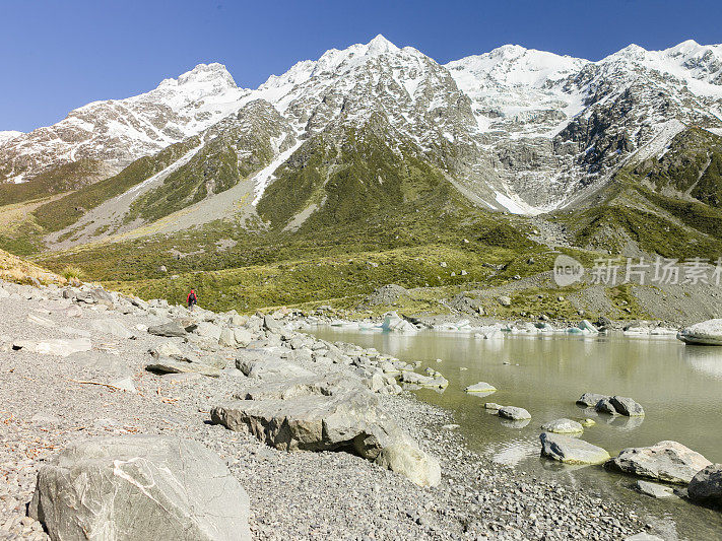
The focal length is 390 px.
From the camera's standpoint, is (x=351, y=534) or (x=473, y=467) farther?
(x=473, y=467)

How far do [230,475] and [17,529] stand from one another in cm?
329

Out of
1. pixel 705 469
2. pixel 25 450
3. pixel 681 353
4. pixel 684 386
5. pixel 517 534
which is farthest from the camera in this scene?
pixel 681 353

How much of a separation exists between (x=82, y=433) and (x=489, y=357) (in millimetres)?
37448

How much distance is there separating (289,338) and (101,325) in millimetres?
18483

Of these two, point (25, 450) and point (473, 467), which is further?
point (473, 467)

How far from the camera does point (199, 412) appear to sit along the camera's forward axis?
1467 centimetres

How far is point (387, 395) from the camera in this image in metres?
24.4

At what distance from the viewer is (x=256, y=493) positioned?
32.3ft

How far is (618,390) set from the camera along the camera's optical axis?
2730cm

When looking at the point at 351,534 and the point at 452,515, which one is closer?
the point at 351,534

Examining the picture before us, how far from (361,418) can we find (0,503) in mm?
8922

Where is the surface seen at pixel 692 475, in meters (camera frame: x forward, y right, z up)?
(13.31, 11.59, -7.20)

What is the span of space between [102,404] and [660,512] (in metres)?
17.8

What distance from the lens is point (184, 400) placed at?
15.7 metres

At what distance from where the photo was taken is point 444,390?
26.5 meters

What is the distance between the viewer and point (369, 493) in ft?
35.0

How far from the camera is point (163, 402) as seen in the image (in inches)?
588

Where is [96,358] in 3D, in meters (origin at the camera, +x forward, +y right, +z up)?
(17.31, -11.43, -3.86)

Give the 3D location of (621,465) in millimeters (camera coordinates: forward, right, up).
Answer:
(14087, 9620, -7202)

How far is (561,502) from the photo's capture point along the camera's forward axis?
11795 millimetres

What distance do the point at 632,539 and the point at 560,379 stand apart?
23.0 meters

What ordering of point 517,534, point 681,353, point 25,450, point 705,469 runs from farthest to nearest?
1. point 681,353
2. point 705,469
3. point 517,534
4. point 25,450
